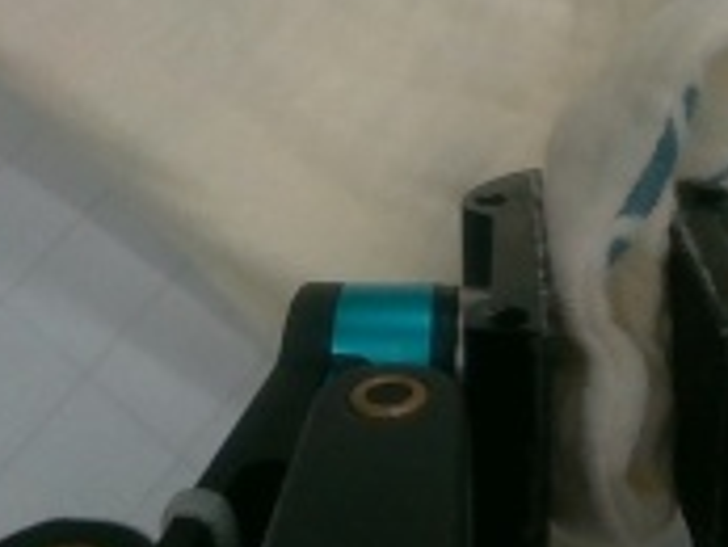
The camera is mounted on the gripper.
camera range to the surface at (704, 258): 7.8cm
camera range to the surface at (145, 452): 12.2cm
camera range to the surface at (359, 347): 7.6cm
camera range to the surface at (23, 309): 13.8cm
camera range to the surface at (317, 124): 12.0cm
